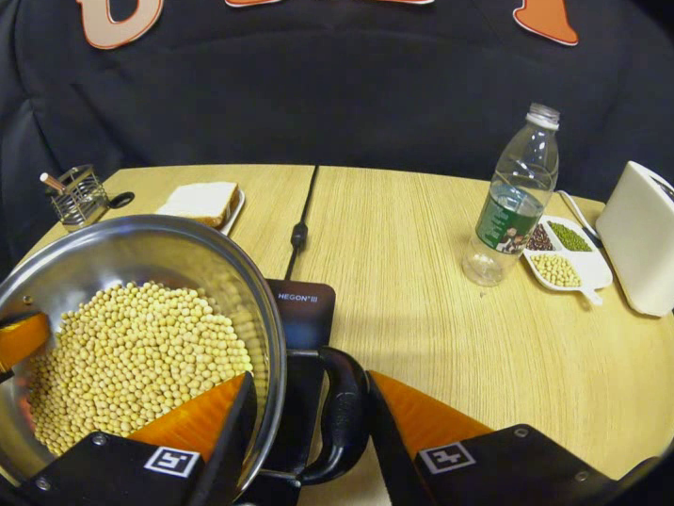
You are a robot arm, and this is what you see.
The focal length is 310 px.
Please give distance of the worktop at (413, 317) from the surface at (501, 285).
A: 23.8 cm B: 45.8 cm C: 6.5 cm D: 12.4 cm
D
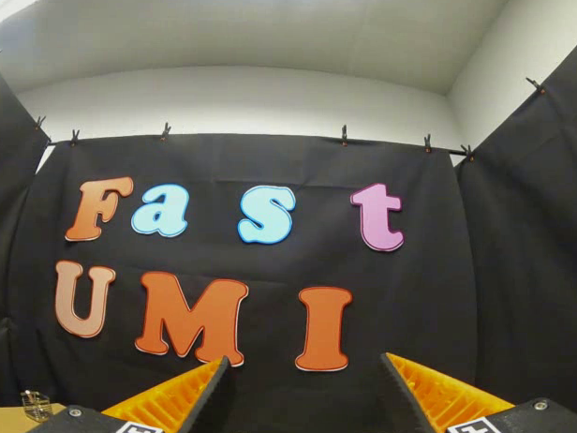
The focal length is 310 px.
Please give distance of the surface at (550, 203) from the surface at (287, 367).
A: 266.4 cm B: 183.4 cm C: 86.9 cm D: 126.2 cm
C
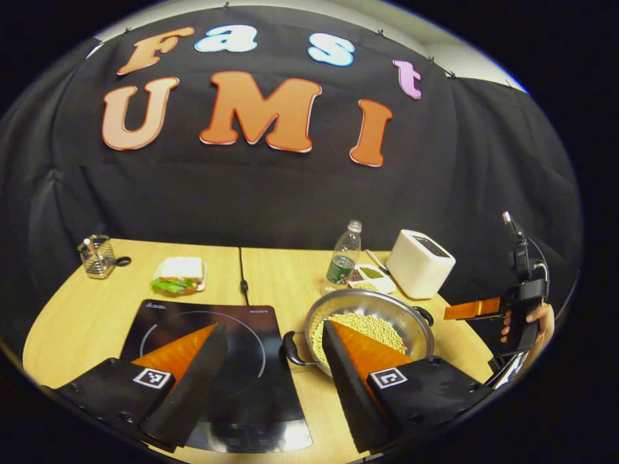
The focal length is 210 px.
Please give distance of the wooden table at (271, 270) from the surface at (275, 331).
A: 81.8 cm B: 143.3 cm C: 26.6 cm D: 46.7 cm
C
